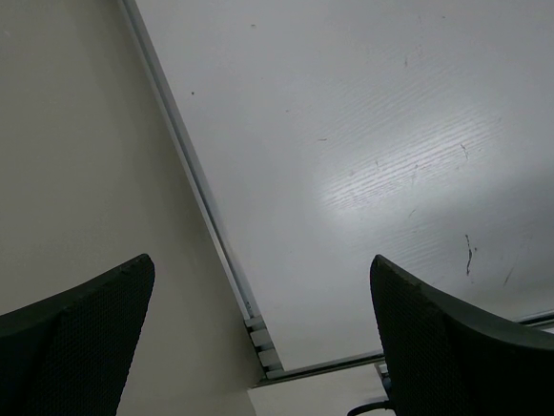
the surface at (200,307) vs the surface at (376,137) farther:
The surface at (200,307).
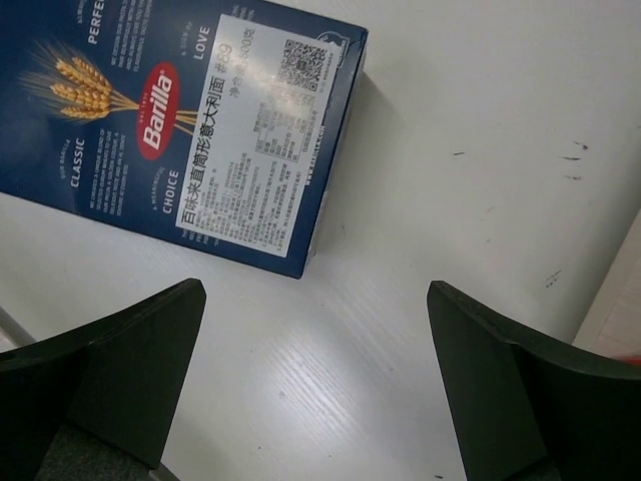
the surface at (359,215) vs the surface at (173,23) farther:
The surface at (359,215).
